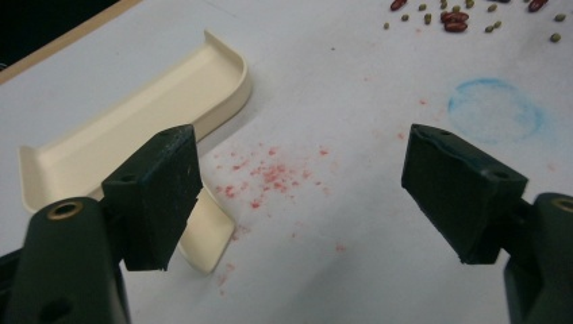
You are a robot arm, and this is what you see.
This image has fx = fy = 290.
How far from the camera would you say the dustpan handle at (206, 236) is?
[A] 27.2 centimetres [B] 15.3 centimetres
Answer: B
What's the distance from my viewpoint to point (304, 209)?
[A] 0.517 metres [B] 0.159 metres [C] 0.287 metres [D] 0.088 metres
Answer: B
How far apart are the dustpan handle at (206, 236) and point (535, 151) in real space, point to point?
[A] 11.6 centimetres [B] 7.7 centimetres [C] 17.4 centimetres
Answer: C
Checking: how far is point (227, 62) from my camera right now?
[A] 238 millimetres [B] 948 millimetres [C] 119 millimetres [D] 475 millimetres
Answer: A
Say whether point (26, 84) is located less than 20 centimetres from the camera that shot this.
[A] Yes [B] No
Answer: B
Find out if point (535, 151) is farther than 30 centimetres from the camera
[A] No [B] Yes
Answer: A
